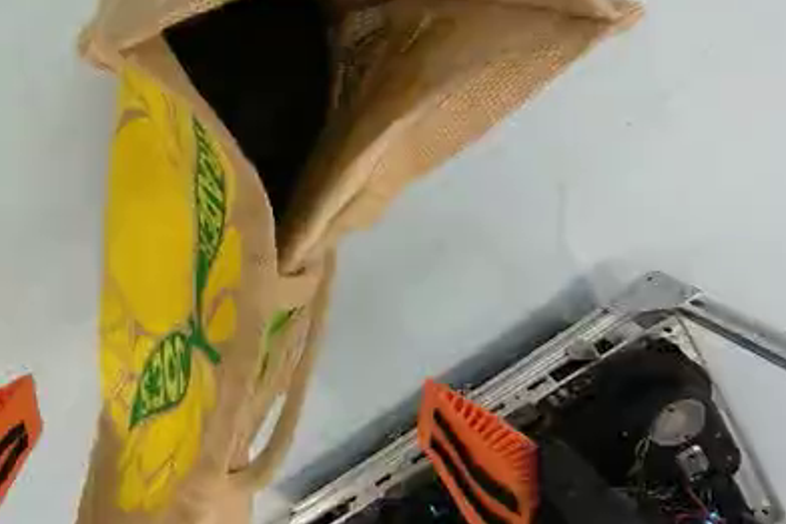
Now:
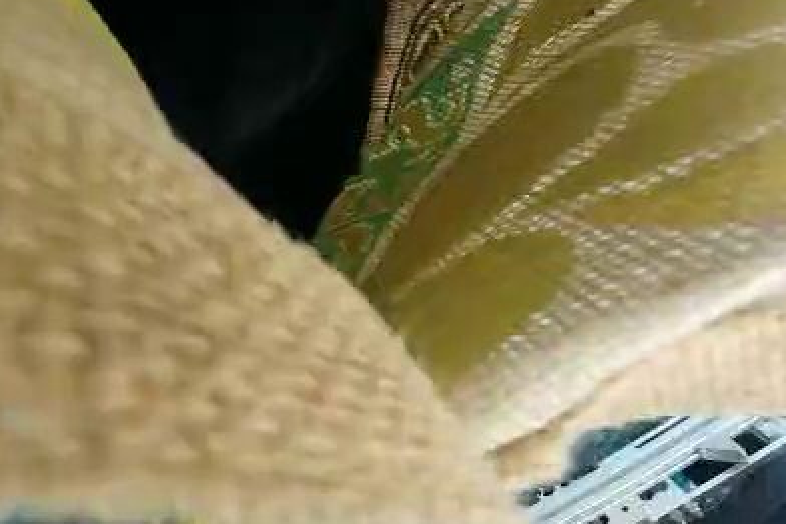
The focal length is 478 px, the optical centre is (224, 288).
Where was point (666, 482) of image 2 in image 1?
[546, 377]
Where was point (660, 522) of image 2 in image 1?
[540, 404]
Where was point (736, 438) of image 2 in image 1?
[594, 343]
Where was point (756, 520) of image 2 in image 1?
[606, 398]
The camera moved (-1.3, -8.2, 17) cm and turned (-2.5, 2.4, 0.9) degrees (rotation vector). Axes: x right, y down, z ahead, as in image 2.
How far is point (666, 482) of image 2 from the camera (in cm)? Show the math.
Match in image 1: (546, 377)
Lens distortion: too large to triangulate
Depth by eye ≈ 35.9 cm
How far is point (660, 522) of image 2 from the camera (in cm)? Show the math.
Match in image 1: (540, 404)
Lens distortion: too large to triangulate
Depth by eye ≈ 35.5 cm
